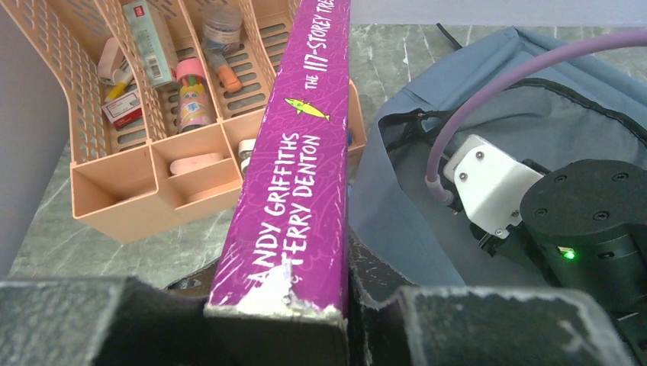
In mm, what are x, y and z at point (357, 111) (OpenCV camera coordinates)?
(43, -91, 407)

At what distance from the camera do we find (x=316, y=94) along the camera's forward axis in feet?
0.30

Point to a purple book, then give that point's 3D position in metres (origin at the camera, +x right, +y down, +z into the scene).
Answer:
(297,168), at (-0.006, -0.004, 0.074)

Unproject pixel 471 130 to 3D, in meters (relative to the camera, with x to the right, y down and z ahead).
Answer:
(0.172, -0.063, 0.380)

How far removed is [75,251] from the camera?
39.4 centimetres

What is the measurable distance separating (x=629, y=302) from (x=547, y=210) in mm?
57

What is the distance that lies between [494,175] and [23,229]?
1.765ft

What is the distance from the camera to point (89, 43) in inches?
19.19

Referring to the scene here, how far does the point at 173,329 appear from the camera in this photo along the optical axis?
31 millimetres

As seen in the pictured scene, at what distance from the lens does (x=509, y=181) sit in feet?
0.73

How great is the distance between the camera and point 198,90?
0.45m

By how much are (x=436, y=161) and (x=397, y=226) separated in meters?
0.09

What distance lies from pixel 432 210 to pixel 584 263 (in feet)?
0.77

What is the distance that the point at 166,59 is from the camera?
45.4 cm

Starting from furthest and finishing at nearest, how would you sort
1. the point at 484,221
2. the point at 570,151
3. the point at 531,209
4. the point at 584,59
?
the point at 584,59
the point at 570,151
the point at 484,221
the point at 531,209

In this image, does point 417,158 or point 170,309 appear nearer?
point 170,309

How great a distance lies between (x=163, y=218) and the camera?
38.0cm

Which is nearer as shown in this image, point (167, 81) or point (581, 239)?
point (581, 239)
